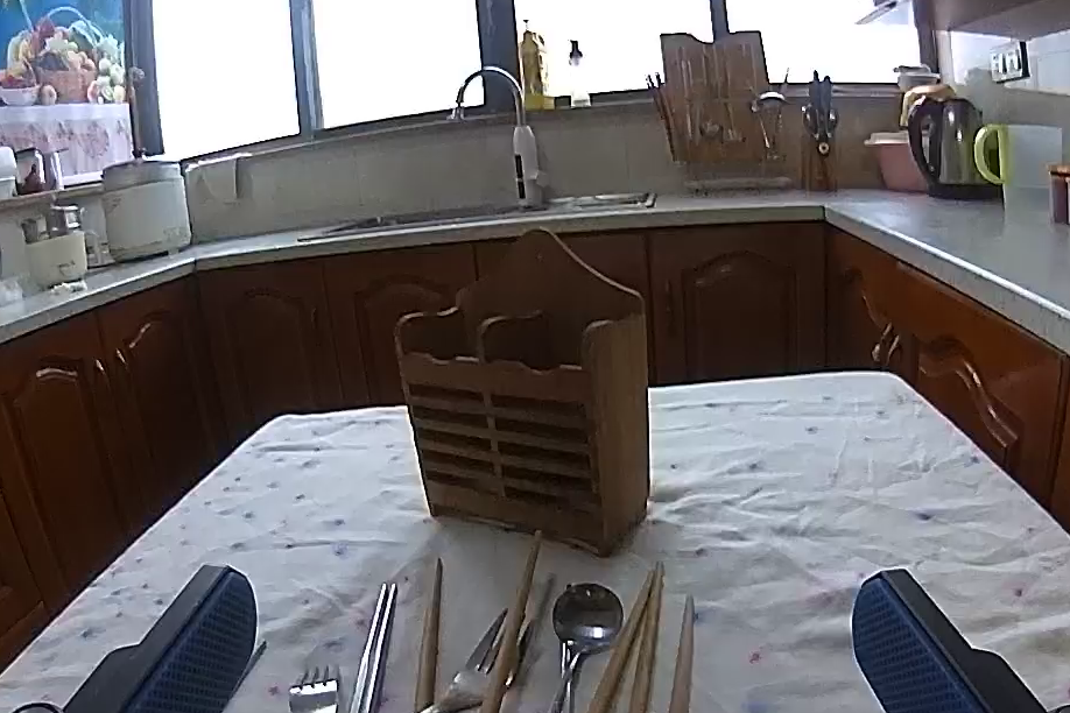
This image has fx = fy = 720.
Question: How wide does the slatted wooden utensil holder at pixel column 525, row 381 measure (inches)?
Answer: Probably around 6.2 in.

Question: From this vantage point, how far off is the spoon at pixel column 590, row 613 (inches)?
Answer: Approximately 13.4 in.

